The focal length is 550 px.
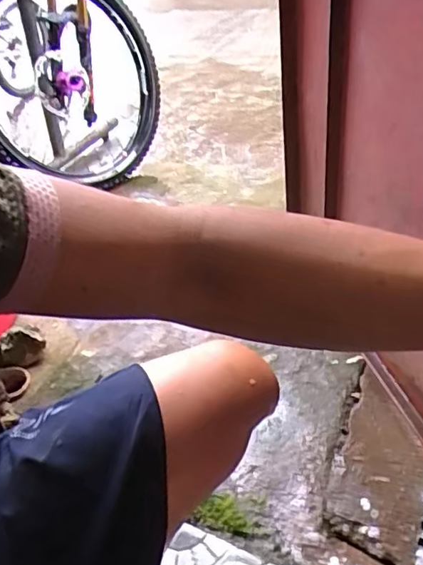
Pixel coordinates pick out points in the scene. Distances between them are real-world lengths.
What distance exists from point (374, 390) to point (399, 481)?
7.36 inches

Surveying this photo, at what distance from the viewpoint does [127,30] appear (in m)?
1.78

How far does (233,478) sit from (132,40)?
4.696ft

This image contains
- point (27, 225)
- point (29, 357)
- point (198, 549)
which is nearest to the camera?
point (27, 225)

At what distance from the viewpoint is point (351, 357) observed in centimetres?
108.7

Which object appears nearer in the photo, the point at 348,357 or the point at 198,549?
the point at 198,549

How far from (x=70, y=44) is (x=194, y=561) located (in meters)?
1.70

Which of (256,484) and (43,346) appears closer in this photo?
(256,484)

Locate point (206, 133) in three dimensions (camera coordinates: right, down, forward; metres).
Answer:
(-0.021, -0.574, 2.119)

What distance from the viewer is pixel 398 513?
85.7 cm

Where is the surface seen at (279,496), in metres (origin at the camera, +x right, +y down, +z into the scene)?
(0.111, 0.348, 0.907)

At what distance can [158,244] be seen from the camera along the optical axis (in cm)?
30.8

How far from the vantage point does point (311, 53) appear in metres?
0.98

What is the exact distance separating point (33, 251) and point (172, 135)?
6.395 feet

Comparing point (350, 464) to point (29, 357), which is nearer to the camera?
point (350, 464)

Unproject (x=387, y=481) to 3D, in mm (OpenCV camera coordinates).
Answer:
(285, 321, 898)

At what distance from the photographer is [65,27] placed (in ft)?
6.21

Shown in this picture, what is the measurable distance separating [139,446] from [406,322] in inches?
12.52

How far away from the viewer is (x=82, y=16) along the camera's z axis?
6.114 ft

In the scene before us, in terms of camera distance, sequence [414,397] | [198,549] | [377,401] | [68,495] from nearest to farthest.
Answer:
[68,495], [198,549], [414,397], [377,401]

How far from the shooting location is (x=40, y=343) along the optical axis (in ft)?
3.92

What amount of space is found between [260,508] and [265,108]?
187.4 centimetres

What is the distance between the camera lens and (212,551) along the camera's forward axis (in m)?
0.81
